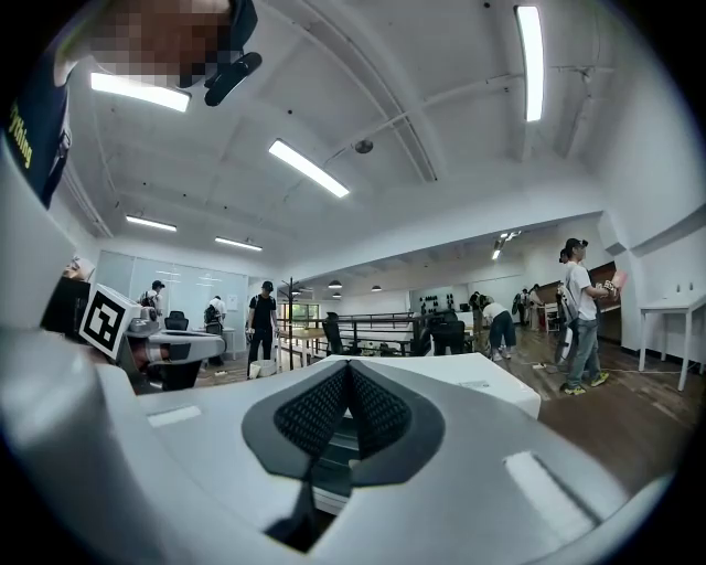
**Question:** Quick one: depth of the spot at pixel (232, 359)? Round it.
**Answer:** about 3.5 m

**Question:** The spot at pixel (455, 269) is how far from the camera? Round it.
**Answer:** about 4.3 m

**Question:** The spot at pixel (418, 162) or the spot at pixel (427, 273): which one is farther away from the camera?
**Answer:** the spot at pixel (427, 273)

